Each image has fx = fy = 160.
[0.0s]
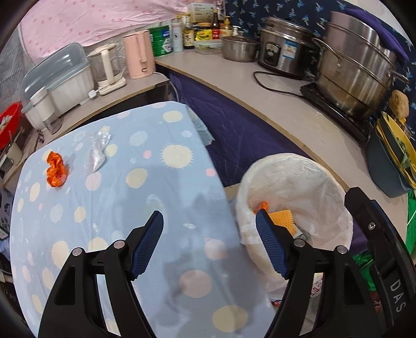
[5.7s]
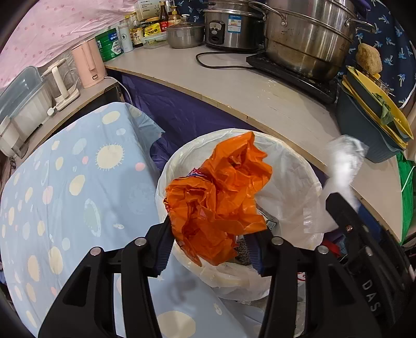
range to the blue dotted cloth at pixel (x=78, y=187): 23 cm
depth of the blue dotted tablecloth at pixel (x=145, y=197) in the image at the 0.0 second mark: 27 cm
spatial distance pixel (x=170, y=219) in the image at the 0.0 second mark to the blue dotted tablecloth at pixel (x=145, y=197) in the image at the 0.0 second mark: 6 cm
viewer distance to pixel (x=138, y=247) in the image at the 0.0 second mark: 7 cm
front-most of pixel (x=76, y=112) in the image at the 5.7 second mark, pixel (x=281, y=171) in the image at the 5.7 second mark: pixel (x=281, y=171) in the image at the 5.7 second mark
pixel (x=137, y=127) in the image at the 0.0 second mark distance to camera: 36 cm
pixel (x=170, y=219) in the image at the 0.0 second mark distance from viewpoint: 25 cm
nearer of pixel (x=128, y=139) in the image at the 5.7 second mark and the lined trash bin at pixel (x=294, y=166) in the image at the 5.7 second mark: the lined trash bin at pixel (x=294, y=166) in the image at the 5.7 second mark
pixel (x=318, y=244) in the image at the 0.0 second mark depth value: 26 cm
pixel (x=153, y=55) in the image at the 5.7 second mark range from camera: 52 cm
